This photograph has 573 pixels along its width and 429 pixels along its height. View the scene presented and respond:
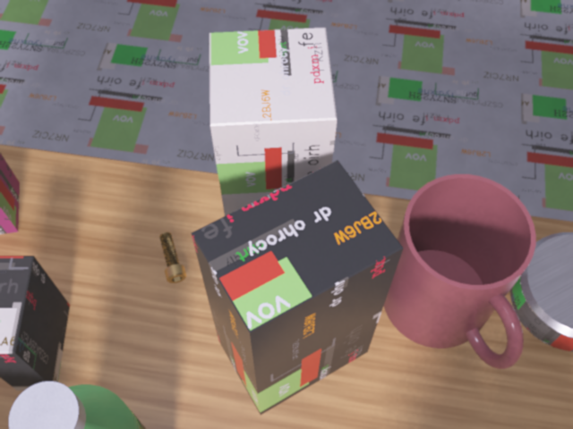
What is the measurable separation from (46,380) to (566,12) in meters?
1.593

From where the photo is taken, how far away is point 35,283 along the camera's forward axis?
44.9 cm

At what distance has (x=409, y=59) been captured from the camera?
5.254ft

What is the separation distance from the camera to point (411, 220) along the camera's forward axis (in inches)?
18.54

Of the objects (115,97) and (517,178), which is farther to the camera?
(115,97)

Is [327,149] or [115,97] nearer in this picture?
[327,149]

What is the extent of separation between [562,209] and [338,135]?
48.7 centimetres

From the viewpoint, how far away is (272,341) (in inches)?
14.26

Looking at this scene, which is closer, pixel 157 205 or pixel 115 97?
pixel 157 205

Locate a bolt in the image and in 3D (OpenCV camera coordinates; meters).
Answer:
(172, 259), at (-0.088, 0.035, 0.530)

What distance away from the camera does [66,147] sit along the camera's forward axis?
4.849 feet

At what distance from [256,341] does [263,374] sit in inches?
2.51

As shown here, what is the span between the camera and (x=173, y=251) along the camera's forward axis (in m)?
0.533

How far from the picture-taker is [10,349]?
41.6 centimetres

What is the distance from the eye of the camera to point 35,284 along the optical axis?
44.9cm

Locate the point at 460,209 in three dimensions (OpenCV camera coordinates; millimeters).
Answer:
(122, -3, 484)

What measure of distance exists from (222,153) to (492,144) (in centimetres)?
120.6

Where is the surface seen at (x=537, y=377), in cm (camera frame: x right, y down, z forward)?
(18.2, 11.8, 49.8)
